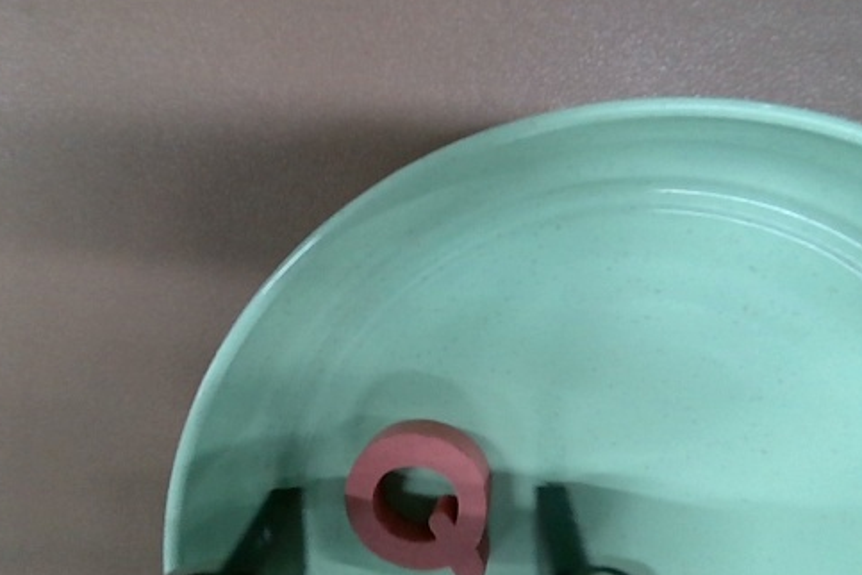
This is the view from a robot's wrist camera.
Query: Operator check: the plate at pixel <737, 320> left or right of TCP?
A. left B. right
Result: B. right
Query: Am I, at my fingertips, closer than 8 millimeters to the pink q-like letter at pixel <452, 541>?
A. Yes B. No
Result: B. No
